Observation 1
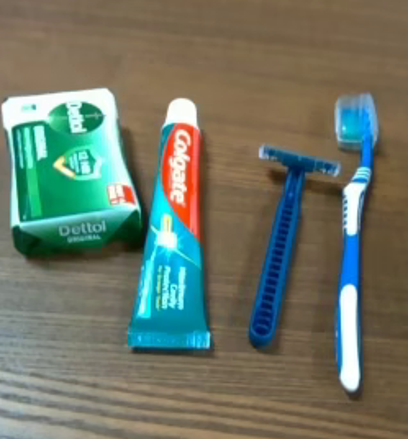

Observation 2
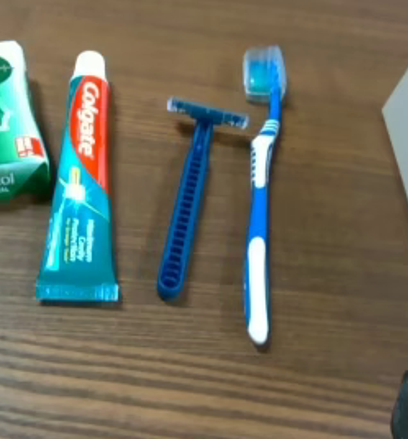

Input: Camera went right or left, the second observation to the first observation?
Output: left
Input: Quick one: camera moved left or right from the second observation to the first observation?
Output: left
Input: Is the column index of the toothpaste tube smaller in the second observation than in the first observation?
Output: yes
